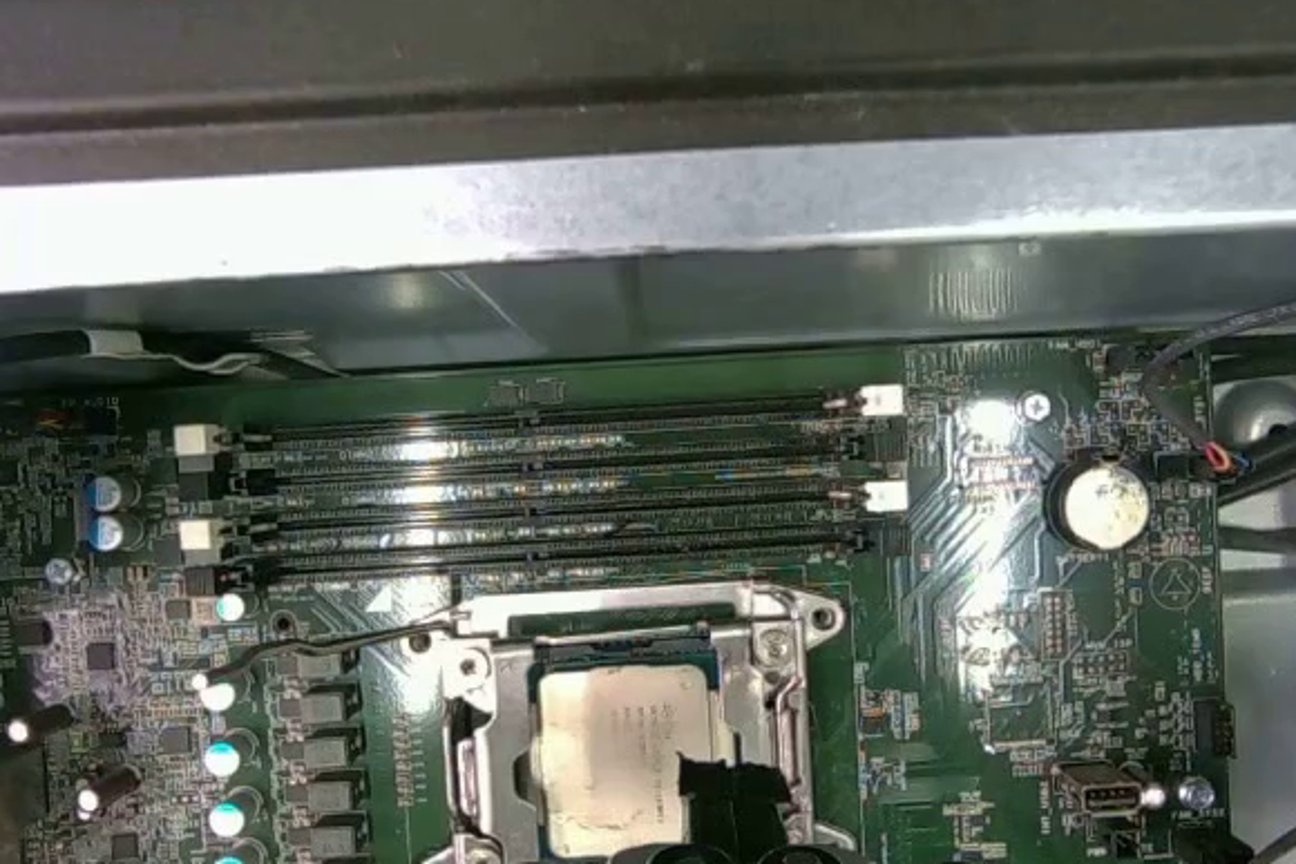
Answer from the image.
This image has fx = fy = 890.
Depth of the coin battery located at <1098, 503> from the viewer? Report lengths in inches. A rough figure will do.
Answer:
8 in.
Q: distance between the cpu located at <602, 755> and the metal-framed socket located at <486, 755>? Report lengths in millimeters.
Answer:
27 mm.
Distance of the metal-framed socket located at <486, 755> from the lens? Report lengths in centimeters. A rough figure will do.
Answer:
20 cm.
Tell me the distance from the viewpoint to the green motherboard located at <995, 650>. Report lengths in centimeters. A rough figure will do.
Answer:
21 cm.
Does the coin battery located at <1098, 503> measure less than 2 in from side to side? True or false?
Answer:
True.
